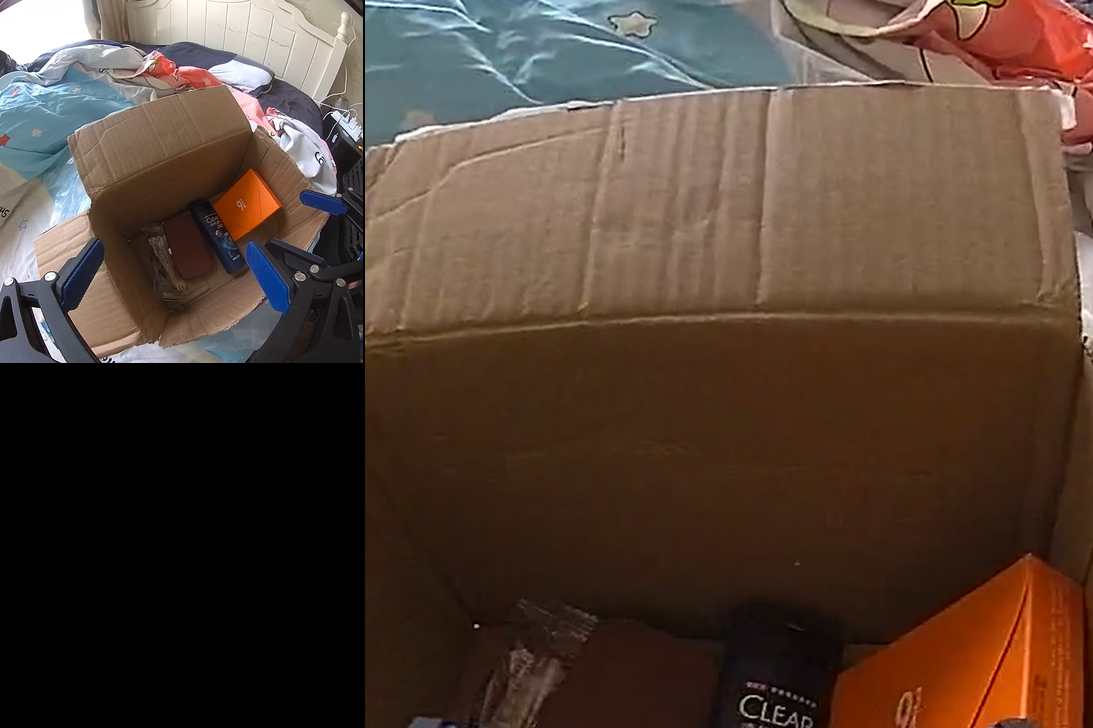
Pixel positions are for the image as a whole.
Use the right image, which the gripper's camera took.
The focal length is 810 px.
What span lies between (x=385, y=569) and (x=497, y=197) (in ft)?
0.464

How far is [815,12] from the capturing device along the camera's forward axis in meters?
0.532

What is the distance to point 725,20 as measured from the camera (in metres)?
0.550

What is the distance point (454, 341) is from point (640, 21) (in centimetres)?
39.8

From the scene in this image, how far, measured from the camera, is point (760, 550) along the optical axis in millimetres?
268

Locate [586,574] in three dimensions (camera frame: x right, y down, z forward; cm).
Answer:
(-5.4, 7.9, 29.4)

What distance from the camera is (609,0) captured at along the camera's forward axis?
554 mm

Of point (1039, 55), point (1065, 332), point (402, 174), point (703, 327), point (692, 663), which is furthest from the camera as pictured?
point (1039, 55)

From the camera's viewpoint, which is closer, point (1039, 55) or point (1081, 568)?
point (1081, 568)

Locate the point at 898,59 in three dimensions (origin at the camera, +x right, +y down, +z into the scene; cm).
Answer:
(11.1, -20.8, 51.0)

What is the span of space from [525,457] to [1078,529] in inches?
6.85

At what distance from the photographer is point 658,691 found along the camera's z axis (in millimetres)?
276

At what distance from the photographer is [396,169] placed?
0.868 feet

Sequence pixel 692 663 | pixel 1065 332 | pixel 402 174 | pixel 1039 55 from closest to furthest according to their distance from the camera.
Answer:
1. pixel 1065 332
2. pixel 402 174
3. pixel 692 663
4. pixel 1039 55

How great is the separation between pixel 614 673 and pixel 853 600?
9.3 centimetres

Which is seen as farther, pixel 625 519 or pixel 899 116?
pixel 625 519

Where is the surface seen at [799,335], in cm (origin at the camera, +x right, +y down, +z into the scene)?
(1.8, -0.8, 21.3)

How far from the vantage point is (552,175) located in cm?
24.4

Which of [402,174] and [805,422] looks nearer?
[805,422]

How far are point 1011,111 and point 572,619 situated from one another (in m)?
0.242

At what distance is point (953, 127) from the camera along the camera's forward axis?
0.221 metres

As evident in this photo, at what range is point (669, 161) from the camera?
0.236 metres

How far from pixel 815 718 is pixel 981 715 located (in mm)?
83
